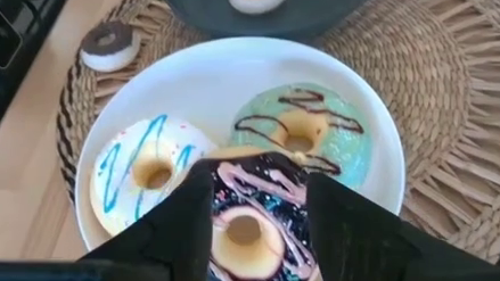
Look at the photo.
If the chocolate-iced donut at (x=109, y=43) and the green-iced donut at (x=297, y=110) were swept rightward together in the camera's view, which of the chocolate-iced donut at (x=109, y=43) or the green-iced donut at (x=297, y=110) would be at the back, liable to be bumped from behind?
the chocolate-iced donut
If this photo were mirrored horizontally, which would appear on the right, the green-iced donut at (x=297, y=110) or the chocolate-iced donut at (x=109, y=43)?
the chocolate-iced donut
